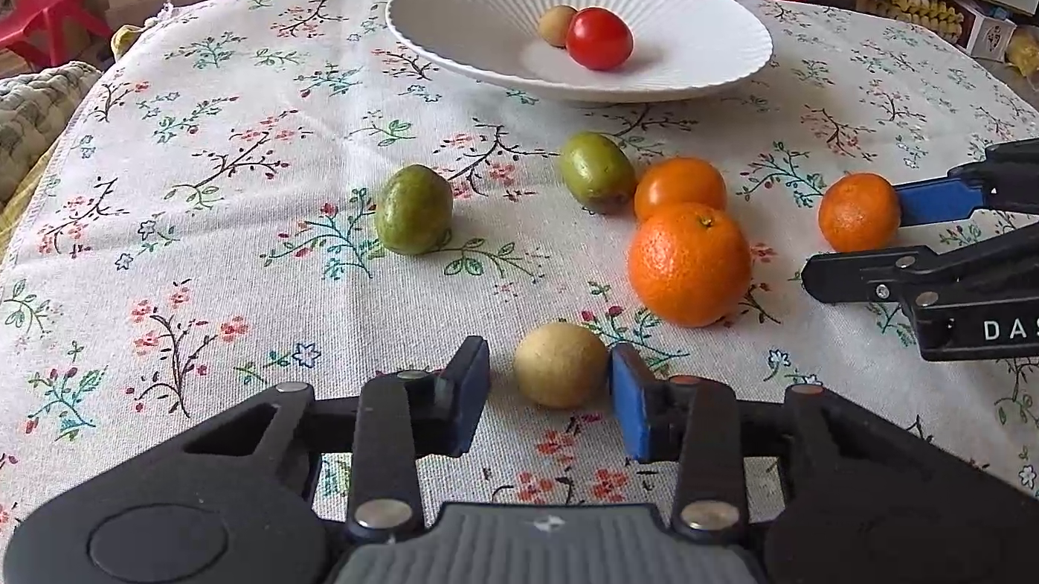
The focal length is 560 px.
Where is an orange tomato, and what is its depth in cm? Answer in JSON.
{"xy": [679, 184], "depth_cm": 19.5}
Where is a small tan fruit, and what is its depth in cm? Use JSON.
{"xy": [556, 24], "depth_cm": 30.5}
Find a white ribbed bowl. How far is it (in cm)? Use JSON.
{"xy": [677, 67], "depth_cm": 28.7}
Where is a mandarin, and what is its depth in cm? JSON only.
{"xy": [860, 212], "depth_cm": 18.9}
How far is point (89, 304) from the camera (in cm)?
15.8
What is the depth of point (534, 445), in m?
0.143
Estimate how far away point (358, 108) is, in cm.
26.0
